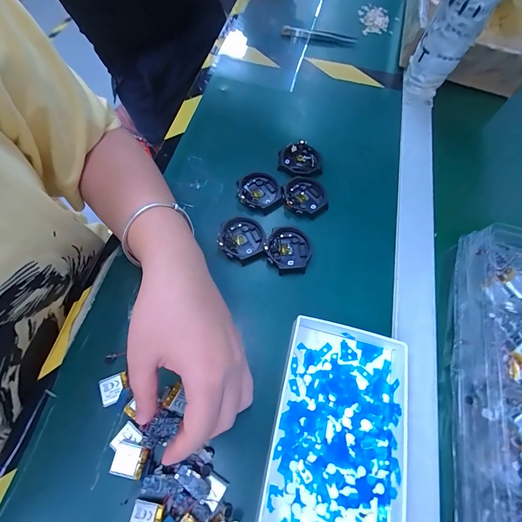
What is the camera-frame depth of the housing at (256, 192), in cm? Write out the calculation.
Edge pixels: (237, 192), (281, 192)
True size parallel to the image plane ≈ 5.3 cm
Size in pixels = 281 - 237 = 44 px
Focal length ≈ 300 px
Depth = focal length * true size / size in pixels = 300 * 5.3 / 44 = 36.1 cm
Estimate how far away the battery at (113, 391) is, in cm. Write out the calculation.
Edge pixels: (100, 395), (127, 384)
True size parallel to the image plane ≈ 2.5 cm
Size in pixels = sqrt((127 - 100)^2 + (395 - 384)^2) = 29 px
Depth = focal length * true size / size in pixels = 300 * 2.5 / 29 = 25.9 cm
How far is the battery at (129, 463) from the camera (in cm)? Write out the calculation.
Edge pixels: (134, 444), (123, 477)
True size parallel to the image plane ≈ 2.7 cm
Size in pixels = sqrt((134 - 123)^2 + (477 - 444)^2) = 35 px
Depth = focal length * true size / size in pixels = 300 * 2.7 / 35 = 23.1 cm
